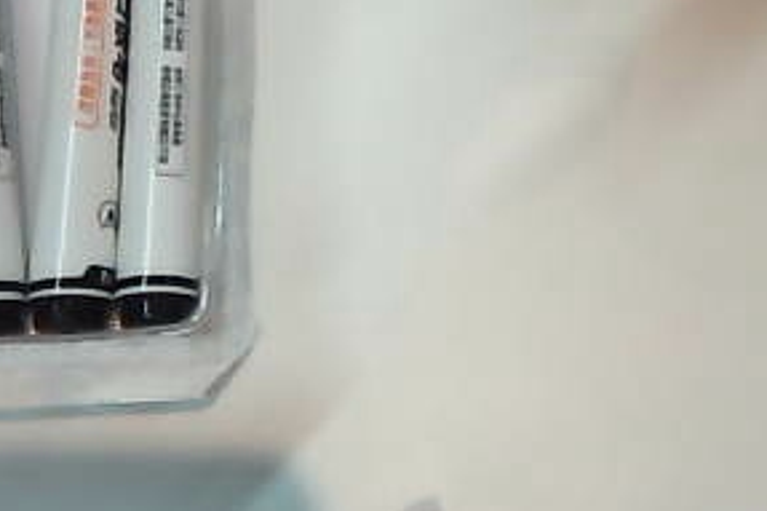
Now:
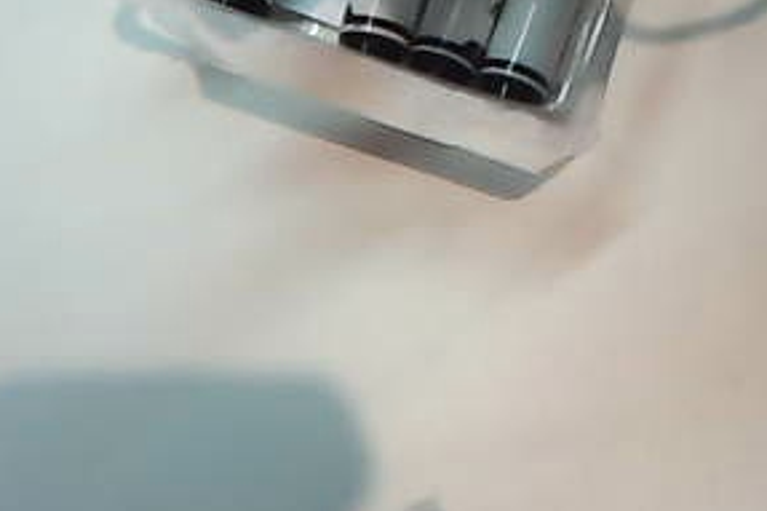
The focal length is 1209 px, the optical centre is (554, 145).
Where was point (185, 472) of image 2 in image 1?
out of view
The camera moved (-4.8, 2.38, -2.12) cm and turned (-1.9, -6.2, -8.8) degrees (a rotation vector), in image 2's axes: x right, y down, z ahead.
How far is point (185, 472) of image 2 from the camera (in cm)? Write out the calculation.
In image 1: out of view, so can't triangulate
Depth by eye ≈ 24.3 cm
